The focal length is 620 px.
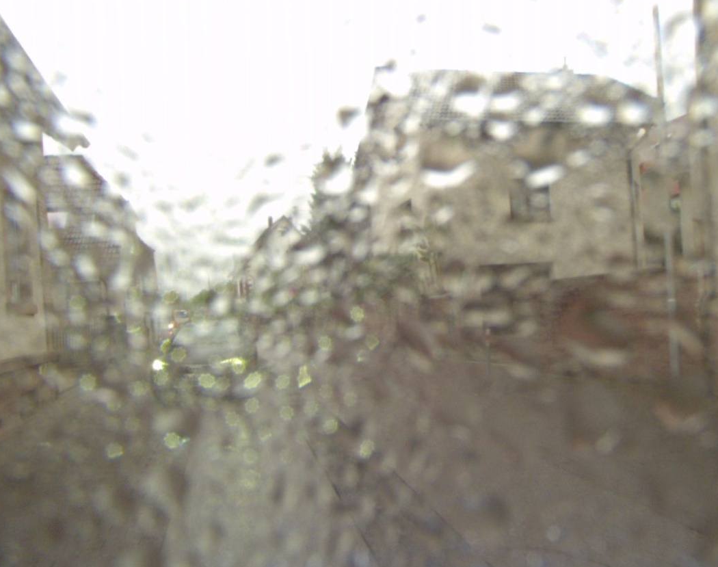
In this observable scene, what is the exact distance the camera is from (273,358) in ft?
70.8

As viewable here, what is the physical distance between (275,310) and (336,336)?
19.7 metres

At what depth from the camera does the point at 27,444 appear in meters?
8.40

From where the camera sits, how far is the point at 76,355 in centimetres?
1793

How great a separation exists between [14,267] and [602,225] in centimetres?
1618

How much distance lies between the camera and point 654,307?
8.79m

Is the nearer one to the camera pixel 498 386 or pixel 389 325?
pixel 498 386

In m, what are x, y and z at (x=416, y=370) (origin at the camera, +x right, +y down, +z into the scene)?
(1.34, 2.06, 14.52)

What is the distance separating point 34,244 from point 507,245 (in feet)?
41.6

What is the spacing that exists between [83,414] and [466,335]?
34.5 feet

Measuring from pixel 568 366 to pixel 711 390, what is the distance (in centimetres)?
315

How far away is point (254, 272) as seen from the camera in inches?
2640

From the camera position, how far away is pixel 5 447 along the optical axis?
326 inches

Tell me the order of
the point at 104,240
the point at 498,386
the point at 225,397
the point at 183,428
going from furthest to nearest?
the point at 104,240
the point at 225,397
the point at 498,386
the point at 183,428

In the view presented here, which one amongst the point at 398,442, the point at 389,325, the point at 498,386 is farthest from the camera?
the point at 389,325

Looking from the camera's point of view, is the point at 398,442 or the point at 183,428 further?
the point at 183,428

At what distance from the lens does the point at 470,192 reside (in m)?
18.4

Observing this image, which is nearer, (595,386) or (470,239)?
(595,386)

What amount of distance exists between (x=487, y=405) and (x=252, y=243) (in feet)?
205

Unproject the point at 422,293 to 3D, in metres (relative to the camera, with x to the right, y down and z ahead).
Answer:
(2.10, 0.35, 20.51)

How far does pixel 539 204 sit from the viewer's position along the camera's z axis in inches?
769

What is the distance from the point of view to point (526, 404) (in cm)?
905

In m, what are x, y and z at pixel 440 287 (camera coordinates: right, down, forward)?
(2.44, 0.17, 18.81)
